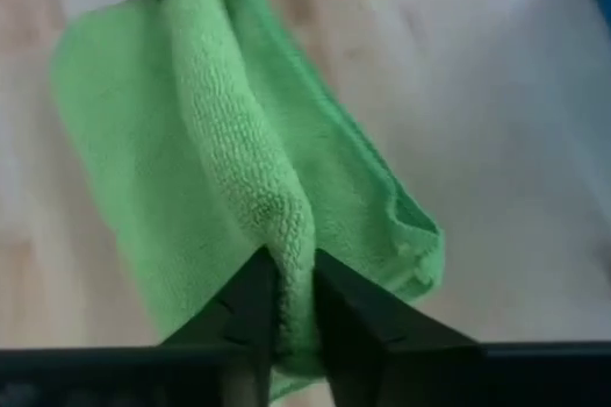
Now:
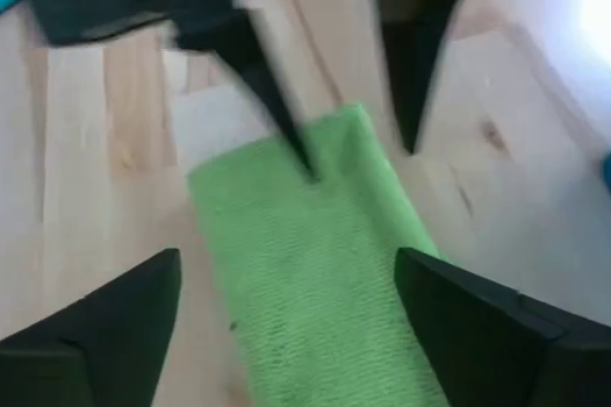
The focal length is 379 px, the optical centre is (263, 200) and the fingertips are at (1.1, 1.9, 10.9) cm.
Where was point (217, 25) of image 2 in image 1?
out of view
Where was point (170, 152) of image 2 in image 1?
[58, 11]
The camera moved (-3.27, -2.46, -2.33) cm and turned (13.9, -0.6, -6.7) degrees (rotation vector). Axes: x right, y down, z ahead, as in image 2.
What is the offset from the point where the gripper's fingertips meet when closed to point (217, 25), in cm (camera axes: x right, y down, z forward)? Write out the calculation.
In image 1: out of view, so can't triangulate
Depth ~ 11.9 cm
Right of the camera = (x - centre x) * depth / focal length = (217 - 263) * 11.9 / 379 = -1.4 cm
Down from the camera = (y - centre y) * depth / focal length = (25 - 200) * 11.9 / 379 = -5.5 cm
From the fingertips = (right, down, depth) - fingertips = (-1.4, -5.5, 11.9) - (1.1, 1.9, 10.9) = (-2.5, -7.4, 1.0) cm
Is that point where the fingertips would close? no
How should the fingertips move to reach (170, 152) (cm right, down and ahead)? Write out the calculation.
In image 1: (58, 11)
Lens distortion: small
Without the rotation = (58, 11) rotated by (-13.9, 0.6, 6.7) degrees = (97, 96)
Shift in x = 97 - 170 = -73 px
Pixels from centre = 97 - 263 = -166 px
Depth = (focal length * move right - pixels from centre * move ahead) / shift = (379 * (-3.27) - (-166) * (-2.33)) / (-73) = (-1239.33 - 386.78) / (-73) = -1626.11 / (-73) = 22.3 cm
Right of the camera = (x - centre x) * depth / focal length = (170 - 263) * 22.3 / 379 = -5.5 cm
Down from the camera = (y - centre y) * depth / focal length = (152 - 200) * 22.3 / 379 = -2.8 cm
From the fingertips = (right, down, depth) - fingertips = (-5.5, -2.8, 22.3) - (1.1, 1.9, 10.9) = (-6.6, -4.7, 11.4) cm
Is that point where the fingertips would close? no
